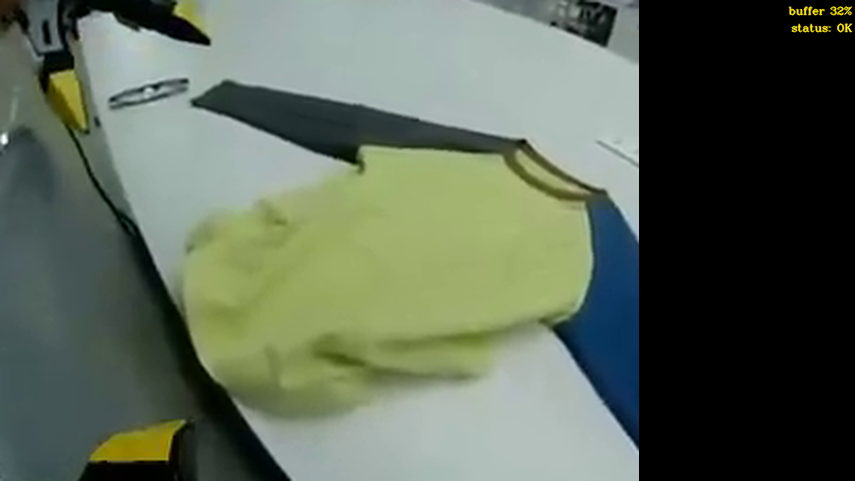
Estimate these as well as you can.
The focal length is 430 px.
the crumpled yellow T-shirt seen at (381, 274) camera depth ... 0.34 metres
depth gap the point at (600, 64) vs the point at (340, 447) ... 0.54 metres
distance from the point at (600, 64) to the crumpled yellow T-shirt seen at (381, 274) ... 0.85 metres
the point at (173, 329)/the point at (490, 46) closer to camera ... the point at (173, 329)
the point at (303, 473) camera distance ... 0.24 metres
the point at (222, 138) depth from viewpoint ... 0.54 metres
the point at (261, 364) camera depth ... 0.27 metres
